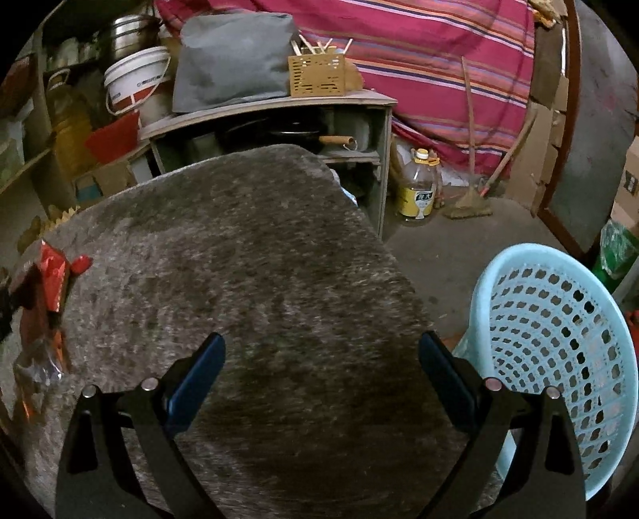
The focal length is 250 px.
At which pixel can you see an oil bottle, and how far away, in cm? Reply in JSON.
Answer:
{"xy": [417, 188], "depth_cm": 93.5}

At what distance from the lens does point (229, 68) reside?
1.751ft

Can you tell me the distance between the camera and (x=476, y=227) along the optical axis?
1034 millimetres

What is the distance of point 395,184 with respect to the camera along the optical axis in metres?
1.013

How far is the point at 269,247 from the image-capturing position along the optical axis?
0.201m

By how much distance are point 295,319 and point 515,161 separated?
164.9 cm

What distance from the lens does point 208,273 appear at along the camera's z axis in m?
0.185

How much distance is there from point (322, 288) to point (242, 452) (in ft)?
0.383

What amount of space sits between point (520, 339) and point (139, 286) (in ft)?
1.486

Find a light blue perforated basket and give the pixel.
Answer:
(559, 339)

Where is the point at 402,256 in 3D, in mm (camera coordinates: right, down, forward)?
(319, -24, 921)

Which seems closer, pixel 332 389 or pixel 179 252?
pixel 332 389

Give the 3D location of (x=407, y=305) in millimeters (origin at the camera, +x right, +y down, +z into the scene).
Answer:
(56, 28, 151)

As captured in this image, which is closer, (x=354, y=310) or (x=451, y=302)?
(x=354, y=310)

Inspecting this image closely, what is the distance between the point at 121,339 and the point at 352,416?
179 millimetres

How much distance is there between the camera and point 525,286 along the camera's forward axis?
202 mm

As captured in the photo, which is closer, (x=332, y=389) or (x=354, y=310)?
(x=332, y=389)

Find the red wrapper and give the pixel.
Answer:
(56, 268)

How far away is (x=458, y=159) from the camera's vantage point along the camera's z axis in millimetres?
1072

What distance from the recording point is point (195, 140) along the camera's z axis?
688mm
